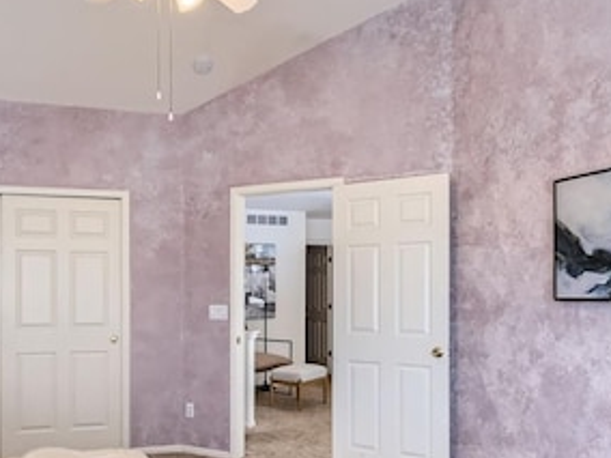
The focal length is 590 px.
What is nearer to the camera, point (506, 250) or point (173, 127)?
point (506, 250)

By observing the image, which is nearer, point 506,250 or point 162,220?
point 506,250

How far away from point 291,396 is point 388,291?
3.30 meters

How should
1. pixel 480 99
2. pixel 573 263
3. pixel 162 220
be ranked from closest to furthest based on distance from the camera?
1. pixel 573 263
2. pixel 480 99
3. pixel 162 220

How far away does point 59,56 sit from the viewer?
12.4ft

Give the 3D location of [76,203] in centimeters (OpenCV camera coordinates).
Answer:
(-172, -19, 419)

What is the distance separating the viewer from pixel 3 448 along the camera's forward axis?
3781 mm

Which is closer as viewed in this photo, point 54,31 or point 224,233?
point 54,31

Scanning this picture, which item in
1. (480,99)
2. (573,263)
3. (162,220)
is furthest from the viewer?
(162,220)

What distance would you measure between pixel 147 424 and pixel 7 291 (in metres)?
1.44

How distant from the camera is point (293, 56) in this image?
428cm

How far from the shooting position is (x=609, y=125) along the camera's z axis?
9.85 ft

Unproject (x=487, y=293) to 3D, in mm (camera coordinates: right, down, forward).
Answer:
(997, 394, 3611)

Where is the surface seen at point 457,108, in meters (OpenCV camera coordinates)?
(0.86, -0.70, 3.93)

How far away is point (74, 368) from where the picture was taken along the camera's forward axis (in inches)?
160

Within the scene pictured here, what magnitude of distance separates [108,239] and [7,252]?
2.42 ft

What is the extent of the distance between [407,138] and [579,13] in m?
1.12

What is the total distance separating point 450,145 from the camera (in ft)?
13.0

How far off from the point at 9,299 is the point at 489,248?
317 cm

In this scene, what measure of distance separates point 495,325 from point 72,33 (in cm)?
308

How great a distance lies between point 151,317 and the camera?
4294 millimetres

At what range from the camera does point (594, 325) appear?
2.99 m

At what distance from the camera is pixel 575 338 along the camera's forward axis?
10.1 ft
